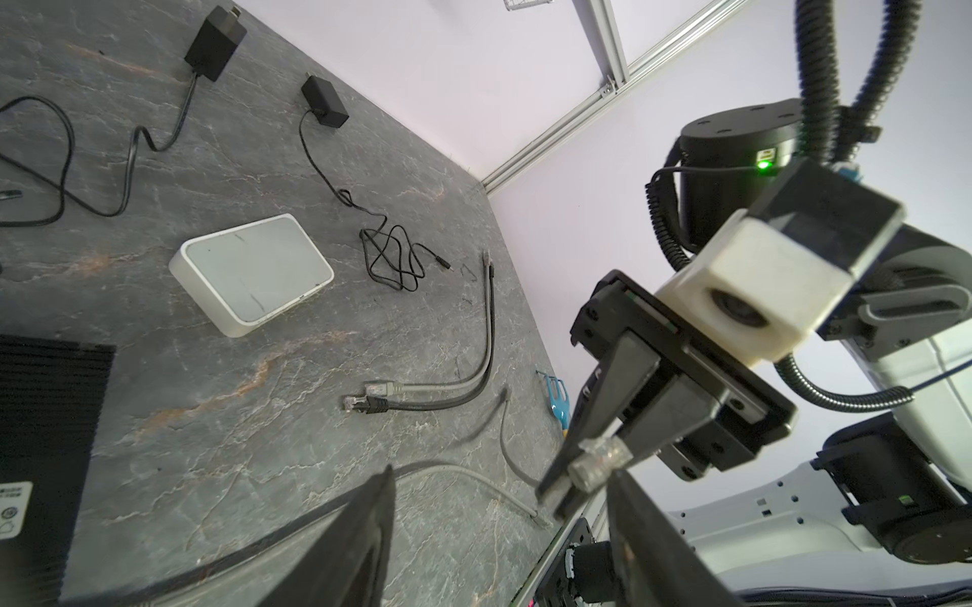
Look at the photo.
If the gripper was sweeping rightward in the camera view to line up with the black plug @ (220, 34) and stopped now, which describes its error, stopped short or overshot? overshot
In the picture, is moving to the small white box @ (251, 268) from the centre a move away from or towards the left edge? towards
